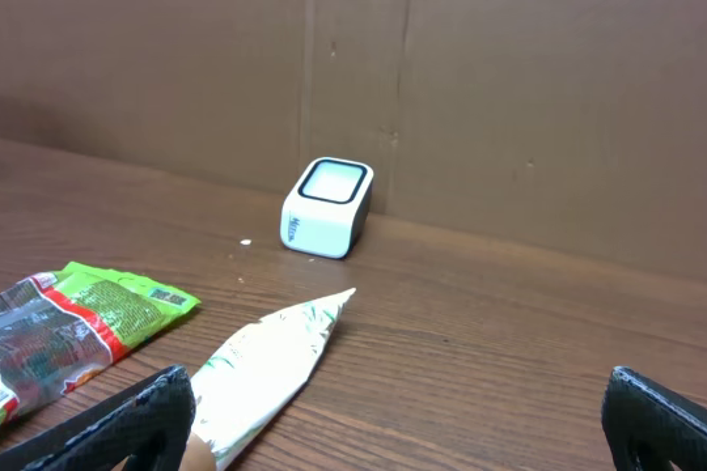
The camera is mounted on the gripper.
Q1. If you read the photo like a line of English text, does the green packet located at (63, 325) come before or after the middle?
A1. before

Q2. In a pixel editor, which arrow, left or right, would you hold to drag a marker placed on the white tube over to the green packet located at (63, 325)?
A2. left

